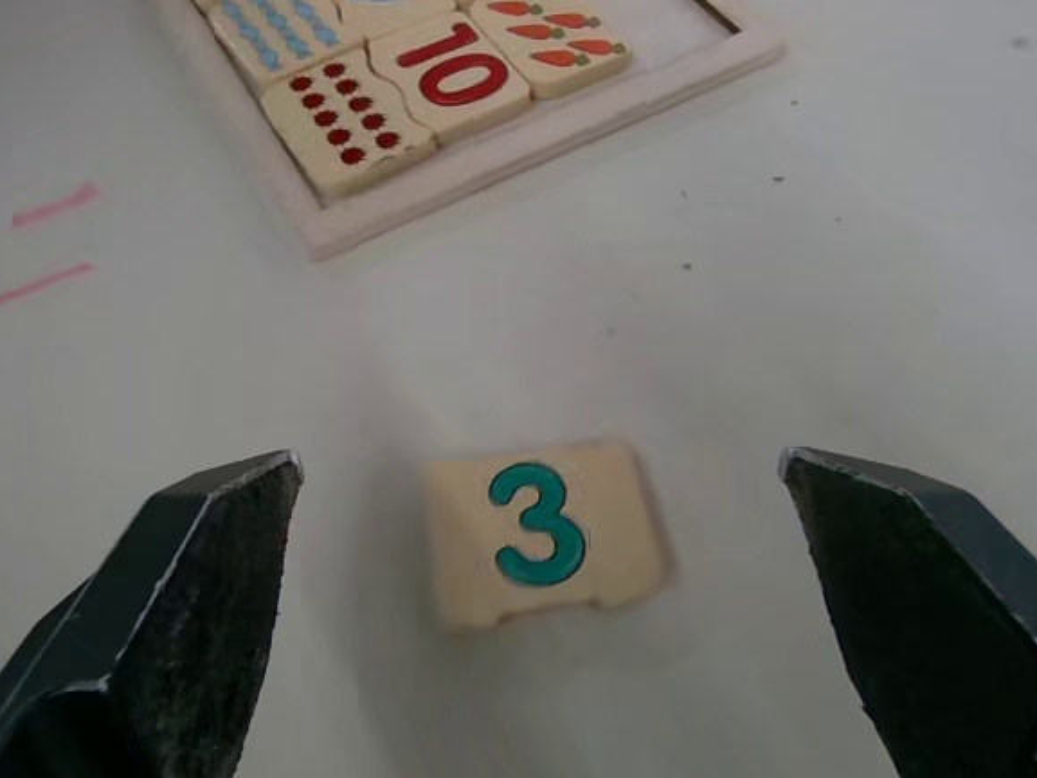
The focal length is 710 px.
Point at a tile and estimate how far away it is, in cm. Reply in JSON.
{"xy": [535, 530], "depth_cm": 11.5}
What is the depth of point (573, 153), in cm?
15.5
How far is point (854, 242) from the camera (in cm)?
14.2
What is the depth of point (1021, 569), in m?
0.064
